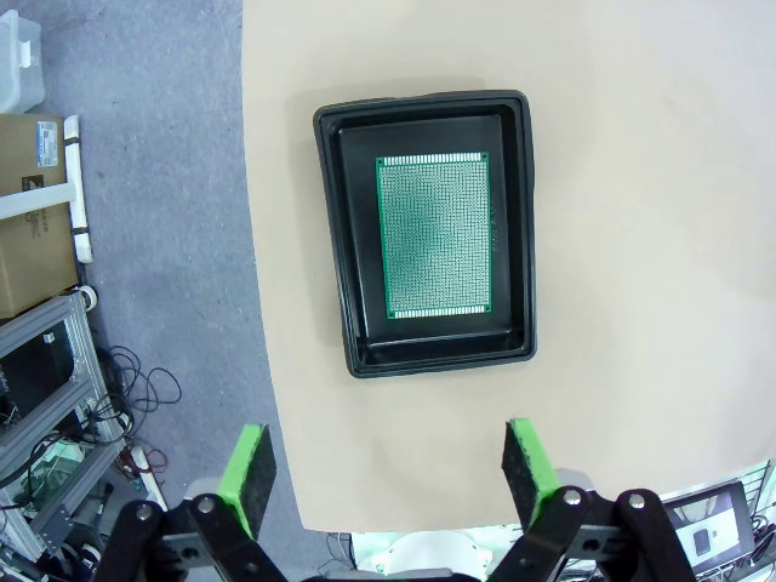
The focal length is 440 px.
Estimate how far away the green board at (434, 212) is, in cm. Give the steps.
Real size ≈ 11.9 cm
Edges: (431, 155), (442, 315)
Size in the image = √((442 − 431)² + (315 − 155)²) = 160 px
Distance from the camera = focal length × real size / size in the image = 440 × 11.9 / 160 = 32.7 cm
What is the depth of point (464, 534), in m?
0.575
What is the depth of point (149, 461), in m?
1.493
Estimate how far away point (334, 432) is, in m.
0.369
